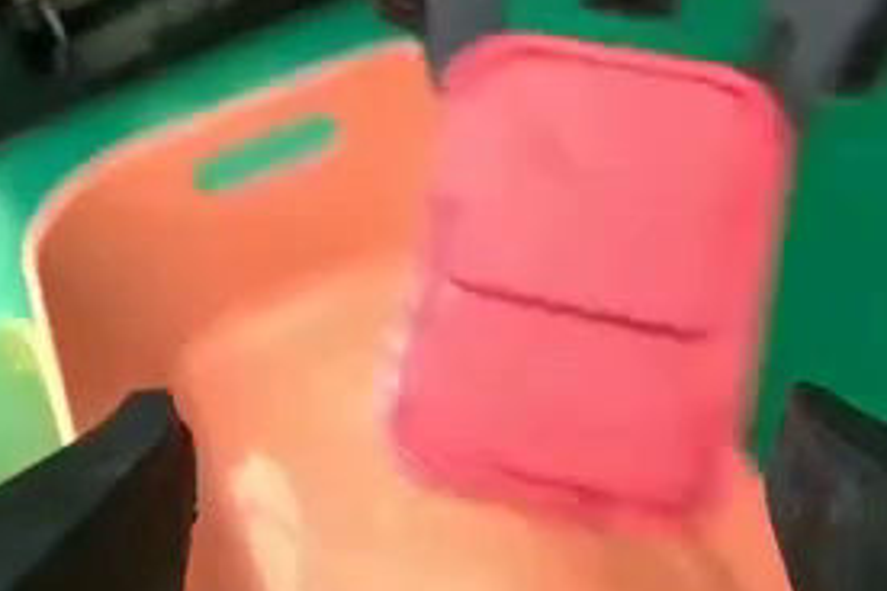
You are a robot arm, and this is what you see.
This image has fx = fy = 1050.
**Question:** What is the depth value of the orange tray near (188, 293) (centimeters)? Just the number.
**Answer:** 33.0

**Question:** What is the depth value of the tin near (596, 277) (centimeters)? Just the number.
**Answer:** 13.3

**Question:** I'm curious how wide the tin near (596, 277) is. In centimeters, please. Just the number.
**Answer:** 4.5

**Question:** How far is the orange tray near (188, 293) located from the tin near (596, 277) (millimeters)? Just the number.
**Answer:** 216

